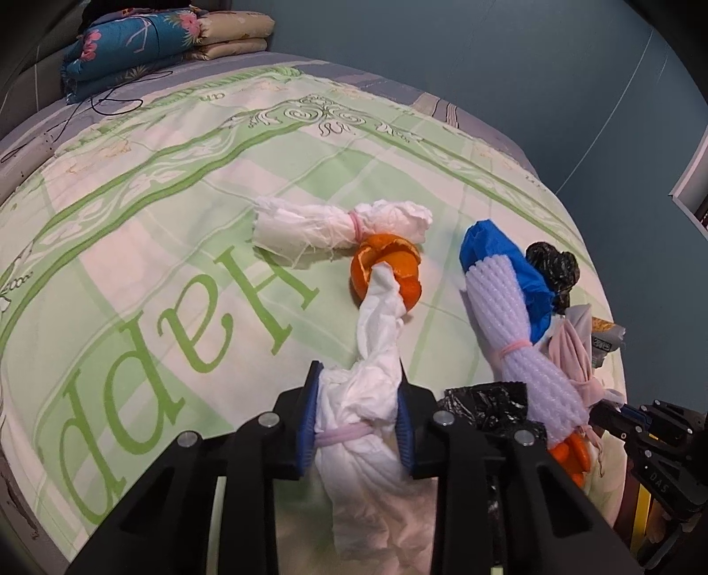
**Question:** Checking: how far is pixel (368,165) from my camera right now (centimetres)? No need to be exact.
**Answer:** 30

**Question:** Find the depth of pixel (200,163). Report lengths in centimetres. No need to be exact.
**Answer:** 23

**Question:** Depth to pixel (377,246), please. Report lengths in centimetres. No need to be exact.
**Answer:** 19

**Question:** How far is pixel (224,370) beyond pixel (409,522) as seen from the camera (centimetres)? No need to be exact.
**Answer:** 6

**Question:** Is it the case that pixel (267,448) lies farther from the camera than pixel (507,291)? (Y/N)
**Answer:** N

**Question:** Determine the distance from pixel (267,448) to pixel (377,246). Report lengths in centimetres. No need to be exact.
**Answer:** 15

